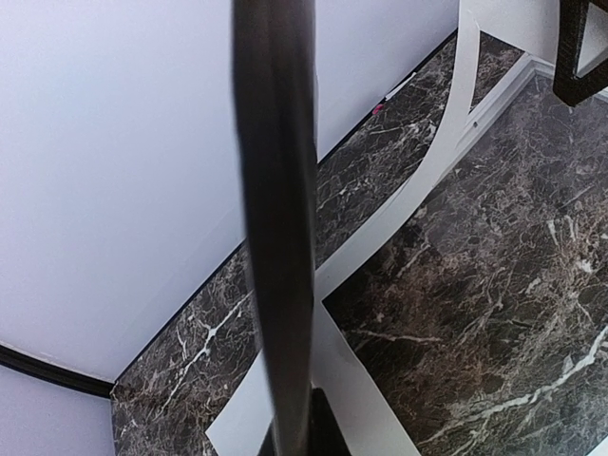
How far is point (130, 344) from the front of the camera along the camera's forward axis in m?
0.548

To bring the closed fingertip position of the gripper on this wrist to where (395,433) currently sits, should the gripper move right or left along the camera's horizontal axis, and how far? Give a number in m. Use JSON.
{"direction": "right", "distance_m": 0.077}

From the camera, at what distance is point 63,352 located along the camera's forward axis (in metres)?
0.501

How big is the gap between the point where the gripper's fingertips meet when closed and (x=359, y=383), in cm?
19.3

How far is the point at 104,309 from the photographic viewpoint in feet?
1.579

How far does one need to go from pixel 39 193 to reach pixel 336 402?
1.426ft

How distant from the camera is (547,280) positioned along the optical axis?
7.70 inches

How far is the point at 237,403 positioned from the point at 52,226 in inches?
13.50

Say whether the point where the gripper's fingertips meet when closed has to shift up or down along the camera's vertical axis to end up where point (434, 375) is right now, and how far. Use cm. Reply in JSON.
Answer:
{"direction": "down", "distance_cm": 6.1}

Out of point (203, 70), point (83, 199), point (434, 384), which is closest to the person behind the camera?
point (434, 384)

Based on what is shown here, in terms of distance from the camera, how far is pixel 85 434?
46.3cm

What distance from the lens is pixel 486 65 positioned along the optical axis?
323mm

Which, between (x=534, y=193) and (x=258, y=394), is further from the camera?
(x=258, y=394)

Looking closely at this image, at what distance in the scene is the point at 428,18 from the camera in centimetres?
38.6

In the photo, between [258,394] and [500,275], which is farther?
[258,394]

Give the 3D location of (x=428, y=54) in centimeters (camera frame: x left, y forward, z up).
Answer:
(-19.9, 41.3, 26.1)

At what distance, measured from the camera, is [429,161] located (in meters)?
0.320

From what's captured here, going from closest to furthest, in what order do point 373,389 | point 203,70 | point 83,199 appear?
point 373,389 < point 203,70 < point 83,199

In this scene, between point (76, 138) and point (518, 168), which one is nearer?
point (518, 168)

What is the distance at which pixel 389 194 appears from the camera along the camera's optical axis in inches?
13.34

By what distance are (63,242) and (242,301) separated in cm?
27.9

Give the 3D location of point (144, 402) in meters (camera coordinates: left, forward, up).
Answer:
(0.253, 0.452, -0.289)

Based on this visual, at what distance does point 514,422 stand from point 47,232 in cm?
56.2

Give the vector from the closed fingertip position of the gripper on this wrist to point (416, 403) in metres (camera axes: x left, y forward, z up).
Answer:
(-0.093, 0.128, -0.083)

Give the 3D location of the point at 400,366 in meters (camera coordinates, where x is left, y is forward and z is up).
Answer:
(-0.087, 0.246, -0.114)

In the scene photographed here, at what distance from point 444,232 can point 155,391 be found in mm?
476

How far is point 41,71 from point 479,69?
1.715 ft
